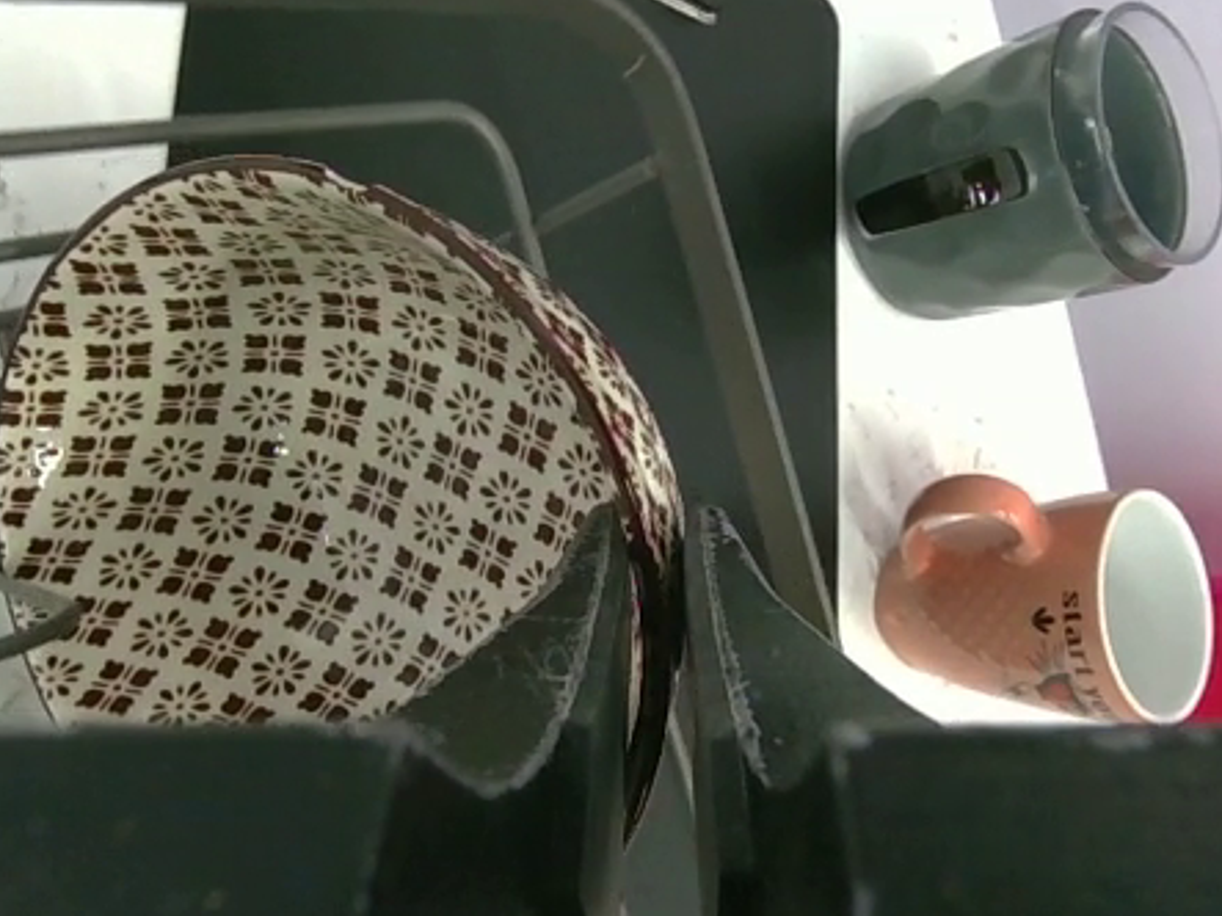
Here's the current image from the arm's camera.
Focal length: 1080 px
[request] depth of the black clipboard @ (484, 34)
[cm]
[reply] 29.1 centimeters
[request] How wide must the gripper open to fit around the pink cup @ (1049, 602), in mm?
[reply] 60 millimeters
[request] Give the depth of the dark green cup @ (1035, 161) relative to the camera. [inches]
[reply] 12.5 inches
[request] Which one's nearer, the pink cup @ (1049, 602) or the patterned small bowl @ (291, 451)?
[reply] the patterned small bowl
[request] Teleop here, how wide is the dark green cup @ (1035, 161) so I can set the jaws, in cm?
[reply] 8.3 centimeters
